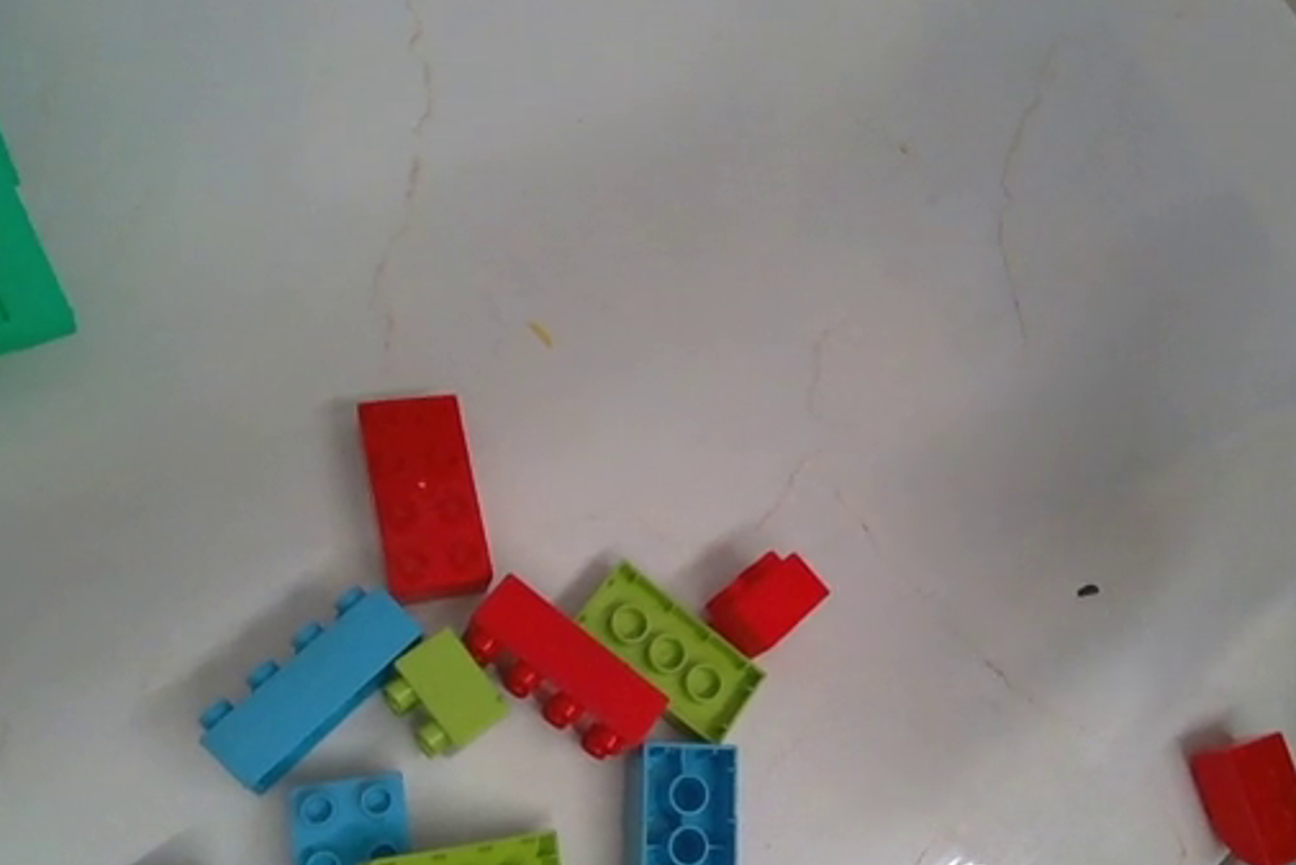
Question: Seen through the back of a slide of this image, which side holds the blue brick seen at [301, 696], right or left?
Answer: right

Question: For an observer opposite the camera and looking at it, does the blue brick seen at [301, 696] appear to the left of the lime brick seen at [707, 678]?
Answer: no

